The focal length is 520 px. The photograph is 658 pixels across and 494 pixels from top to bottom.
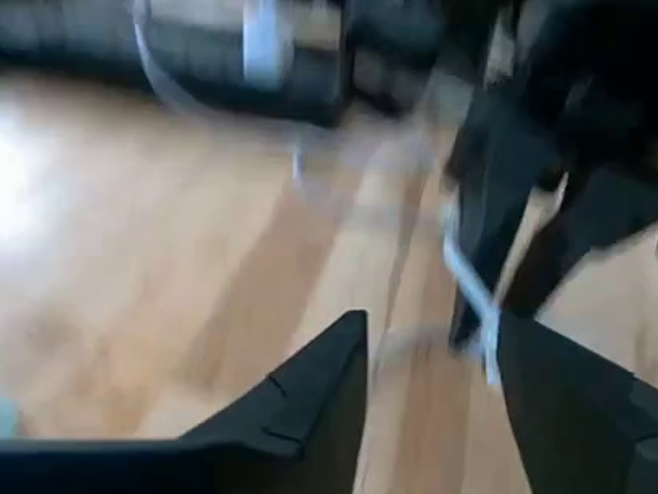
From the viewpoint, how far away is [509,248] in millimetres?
166

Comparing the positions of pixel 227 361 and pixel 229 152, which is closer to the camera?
pixel 227 361

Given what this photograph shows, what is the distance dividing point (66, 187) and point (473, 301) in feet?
0.907

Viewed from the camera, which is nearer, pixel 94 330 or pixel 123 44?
pixel 94 330

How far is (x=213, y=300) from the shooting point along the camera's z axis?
0.898 feet

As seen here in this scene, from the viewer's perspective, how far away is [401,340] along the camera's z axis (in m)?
0.257

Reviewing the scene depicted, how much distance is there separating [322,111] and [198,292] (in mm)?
188

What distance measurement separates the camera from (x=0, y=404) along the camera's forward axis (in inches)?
8.46

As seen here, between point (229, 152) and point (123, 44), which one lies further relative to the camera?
point (123, 44)

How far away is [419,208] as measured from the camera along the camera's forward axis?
1.117ft

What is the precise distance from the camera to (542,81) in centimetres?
17.0

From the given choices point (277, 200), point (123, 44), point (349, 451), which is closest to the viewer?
point (349, 451)

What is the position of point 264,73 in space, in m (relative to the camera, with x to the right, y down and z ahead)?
(-0.047, -0.129, 0.394)

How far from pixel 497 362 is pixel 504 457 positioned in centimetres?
13.3

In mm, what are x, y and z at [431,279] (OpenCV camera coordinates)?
(59, 18, 291)

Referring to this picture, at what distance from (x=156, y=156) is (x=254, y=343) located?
17.9 centimetres

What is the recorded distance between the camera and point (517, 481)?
0.204m

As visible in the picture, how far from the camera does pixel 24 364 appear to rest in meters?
0.241

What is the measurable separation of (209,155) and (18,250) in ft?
0.433

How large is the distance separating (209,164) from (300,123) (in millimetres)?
81

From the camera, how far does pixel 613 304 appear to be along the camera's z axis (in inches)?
11.05

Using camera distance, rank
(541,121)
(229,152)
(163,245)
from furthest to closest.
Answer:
(229,152)
(163,245)
(541,121)

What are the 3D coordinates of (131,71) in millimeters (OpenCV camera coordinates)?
(-148, -133, 411)
